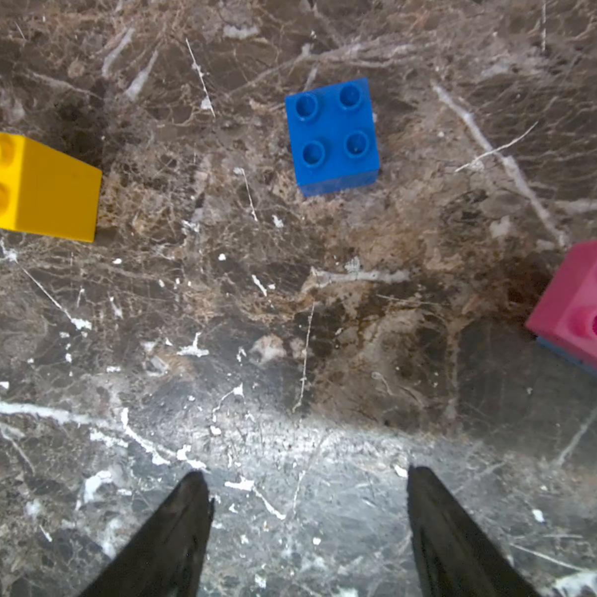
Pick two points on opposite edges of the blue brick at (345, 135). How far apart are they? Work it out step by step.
Physical size ≈ 3.1 cm
Opposite edges: (291, 145), (375, 131)
Size in the image = √((375 − 291)² + (145 − 131)²) = 85 px
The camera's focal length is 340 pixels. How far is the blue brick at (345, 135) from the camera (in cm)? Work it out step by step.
Depth = focal length × physical size / size in the image = 340 × 3.1 / 85 = 12.4 cm
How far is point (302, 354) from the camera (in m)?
0.149
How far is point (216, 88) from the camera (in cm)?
14.9
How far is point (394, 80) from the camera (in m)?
0.140
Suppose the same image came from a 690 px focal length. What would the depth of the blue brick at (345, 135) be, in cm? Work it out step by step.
Depth = focal length × physical size / size in the image = 690 × 3.1 / 85 = 25.2 cm
